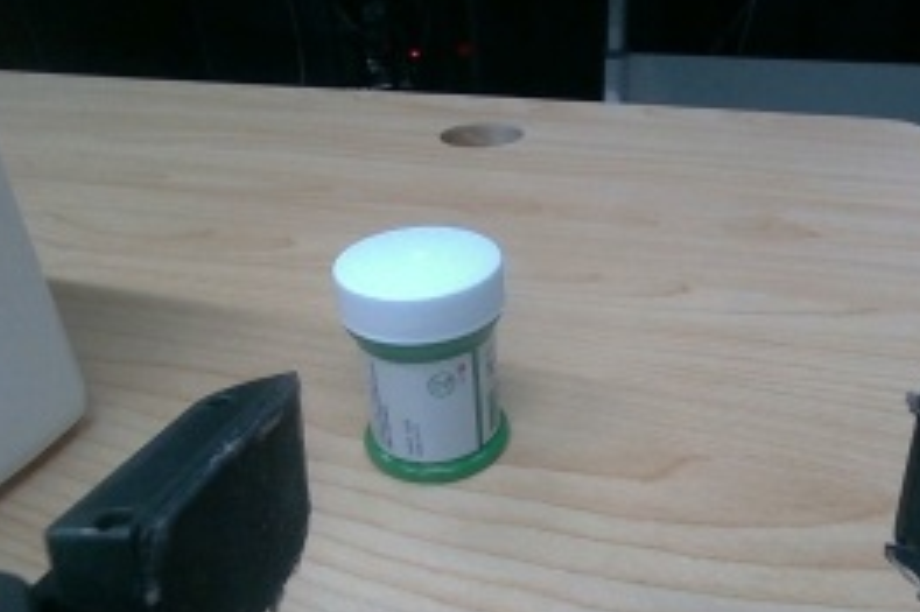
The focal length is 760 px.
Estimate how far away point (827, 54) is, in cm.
177.6
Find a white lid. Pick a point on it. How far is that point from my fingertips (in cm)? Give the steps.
Where the fingertips would meet: pixel (587, 428), depth: about 11.2 cm
White lid: pixel (418, 274), depth: about 17.6 cm
Forward = object depth - fingertip depth = 17.6 - 11.2 = 6.4 cm
Right of the fingertips: about -3.4 cm
Down from the fingertips: about -3.2 cm
Total distance = sqrt(forward^2 + right^2 + down^2) = sqrt(6.4^2 + (-3.4)^2 + (-3.2)^2) = 7.9 cm
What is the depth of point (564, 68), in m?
1.927
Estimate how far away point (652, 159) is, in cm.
40.7
